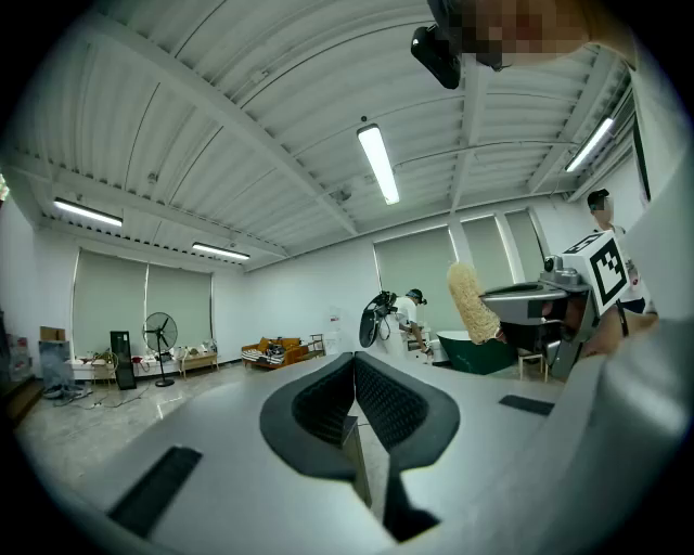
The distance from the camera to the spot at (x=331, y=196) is 227.1 centimeters.
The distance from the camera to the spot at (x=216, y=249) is 245.4 centimeters.
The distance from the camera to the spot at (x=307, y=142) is 136.7 centimeters.
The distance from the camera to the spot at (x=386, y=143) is 150.2 centimeters.
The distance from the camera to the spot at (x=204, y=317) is 328.2 centimeters.
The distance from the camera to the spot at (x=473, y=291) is 14.5 centimeters.
